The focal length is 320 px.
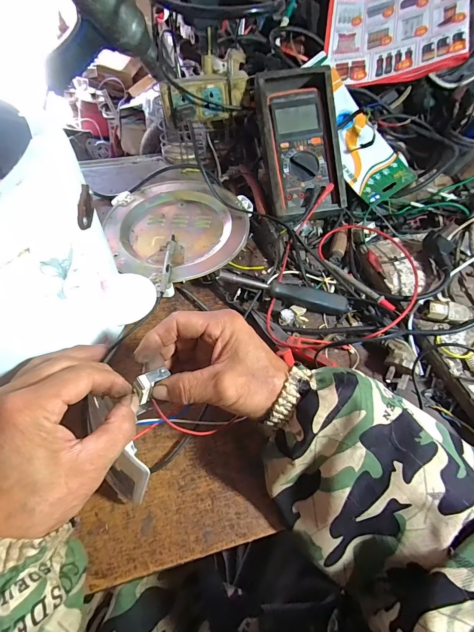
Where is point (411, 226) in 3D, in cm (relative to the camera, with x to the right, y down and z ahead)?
(28.3, -14.4, 51.3)

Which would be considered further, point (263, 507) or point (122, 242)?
point (122, 242)

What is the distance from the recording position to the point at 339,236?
47.5cm

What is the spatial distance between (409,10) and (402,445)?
2.284 feet

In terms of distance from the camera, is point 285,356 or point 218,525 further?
point 285,356

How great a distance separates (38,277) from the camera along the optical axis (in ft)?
0.738

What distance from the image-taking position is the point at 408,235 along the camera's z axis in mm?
477

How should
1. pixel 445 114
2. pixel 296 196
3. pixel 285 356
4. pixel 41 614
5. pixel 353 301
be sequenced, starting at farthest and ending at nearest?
pixel 445 114 → pixel 296 196 → pixel 353 301 → pixel 285 356 → pixel 41 614

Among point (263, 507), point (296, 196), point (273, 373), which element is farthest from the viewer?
point (296, 196)

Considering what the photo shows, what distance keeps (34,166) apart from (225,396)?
21.4cm

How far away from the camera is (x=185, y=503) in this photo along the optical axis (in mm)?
285

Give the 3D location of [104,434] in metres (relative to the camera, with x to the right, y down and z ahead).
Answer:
(-0.089, 0.080, 0.213)

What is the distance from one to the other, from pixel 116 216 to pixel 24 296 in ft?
0.958

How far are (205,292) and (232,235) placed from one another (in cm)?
9.6

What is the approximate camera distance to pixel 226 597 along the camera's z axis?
0.459m

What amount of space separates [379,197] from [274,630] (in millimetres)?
635

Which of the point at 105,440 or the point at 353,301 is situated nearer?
the point at 105,440

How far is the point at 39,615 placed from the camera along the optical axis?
0.556ft

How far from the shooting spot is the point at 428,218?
513 mm

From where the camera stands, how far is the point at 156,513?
0.279m

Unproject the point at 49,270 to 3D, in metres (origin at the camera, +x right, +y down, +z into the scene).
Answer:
(-0.136, -0.033, 0.231)

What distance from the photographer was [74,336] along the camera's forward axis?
286mm

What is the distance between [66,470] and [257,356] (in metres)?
0.149
